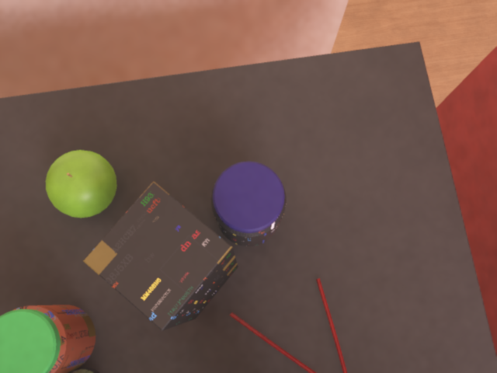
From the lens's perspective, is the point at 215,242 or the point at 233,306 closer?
the point at 215,242

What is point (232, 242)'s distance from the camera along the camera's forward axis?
23.20 inches

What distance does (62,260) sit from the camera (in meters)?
0.592

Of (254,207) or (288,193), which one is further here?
(288,193)

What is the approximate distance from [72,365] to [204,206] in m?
0.225

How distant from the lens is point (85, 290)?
585 millimetres

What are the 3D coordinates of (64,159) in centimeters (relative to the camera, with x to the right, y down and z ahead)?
(-20.4, -3.0, 55.2)

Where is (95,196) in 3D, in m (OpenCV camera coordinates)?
(-0.168, 0.011, 0.550)

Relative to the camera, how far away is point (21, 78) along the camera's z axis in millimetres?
1104

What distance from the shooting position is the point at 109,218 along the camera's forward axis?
604 mm

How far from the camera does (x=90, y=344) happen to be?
550 millimetres

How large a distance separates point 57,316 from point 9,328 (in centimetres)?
4.3

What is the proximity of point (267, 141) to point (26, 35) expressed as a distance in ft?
1.957

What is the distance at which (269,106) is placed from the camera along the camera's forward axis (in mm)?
636

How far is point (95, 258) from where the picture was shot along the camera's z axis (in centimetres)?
36.3

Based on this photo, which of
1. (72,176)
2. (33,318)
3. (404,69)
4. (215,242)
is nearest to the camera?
(215,242)

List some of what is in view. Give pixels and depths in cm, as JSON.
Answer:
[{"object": "box", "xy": [163, 259], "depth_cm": 36.3}]

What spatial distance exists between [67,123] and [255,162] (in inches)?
10.83
